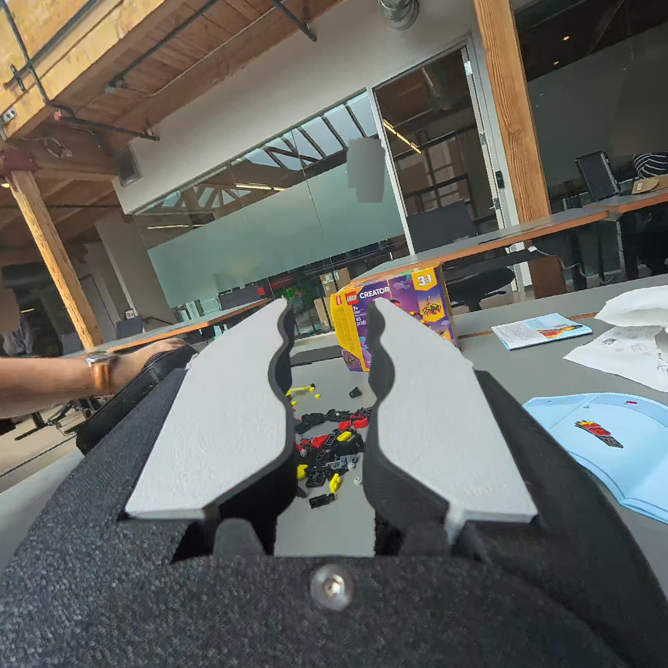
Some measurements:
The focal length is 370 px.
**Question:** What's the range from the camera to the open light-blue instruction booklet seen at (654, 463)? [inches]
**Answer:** Depth: 9.9 in.

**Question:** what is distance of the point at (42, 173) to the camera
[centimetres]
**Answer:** Looks like 436.4 cm.

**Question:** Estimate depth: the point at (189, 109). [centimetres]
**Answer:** About 448.4 cm from the camera.

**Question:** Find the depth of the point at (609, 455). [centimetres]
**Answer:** I'd say 25.0 cm.

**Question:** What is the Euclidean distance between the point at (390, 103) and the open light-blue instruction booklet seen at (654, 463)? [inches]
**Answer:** Straight line: 168.6 in.

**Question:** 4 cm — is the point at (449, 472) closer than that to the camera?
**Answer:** No.

